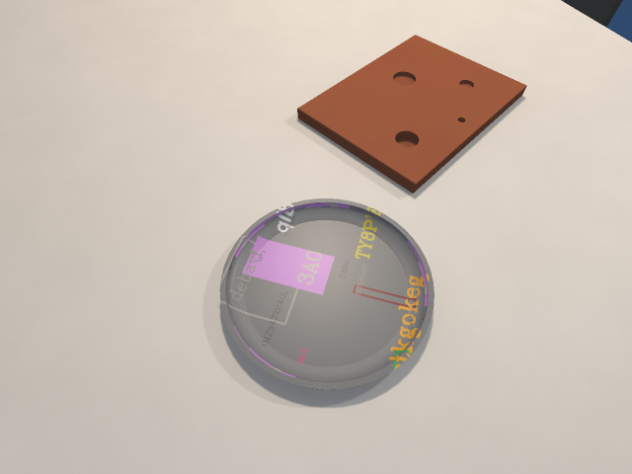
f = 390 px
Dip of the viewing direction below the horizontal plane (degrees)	55 degrees
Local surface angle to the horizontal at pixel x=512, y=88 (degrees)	0 degrees
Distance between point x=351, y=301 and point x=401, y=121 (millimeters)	181 mm
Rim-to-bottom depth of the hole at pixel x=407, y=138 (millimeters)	9 mm
